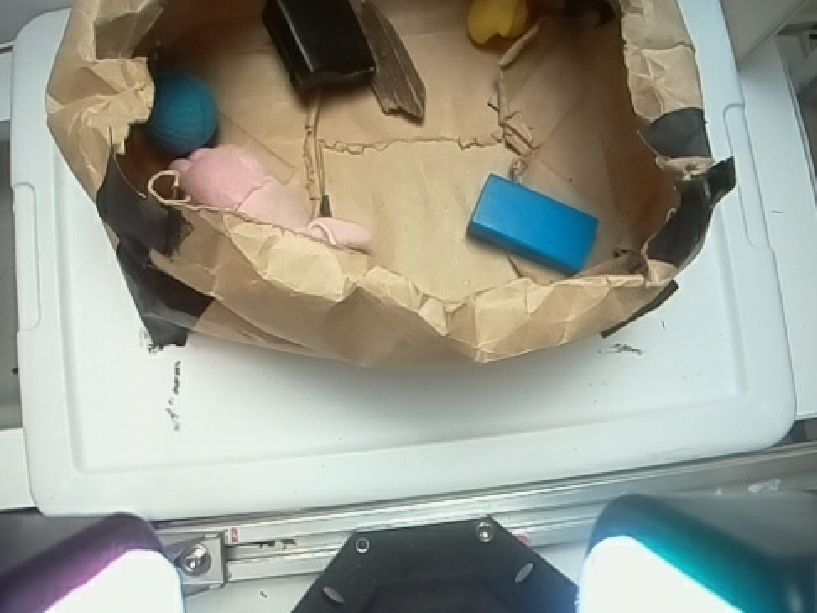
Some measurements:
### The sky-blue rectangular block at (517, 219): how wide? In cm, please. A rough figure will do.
3

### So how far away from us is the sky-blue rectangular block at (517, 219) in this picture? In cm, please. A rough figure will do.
28

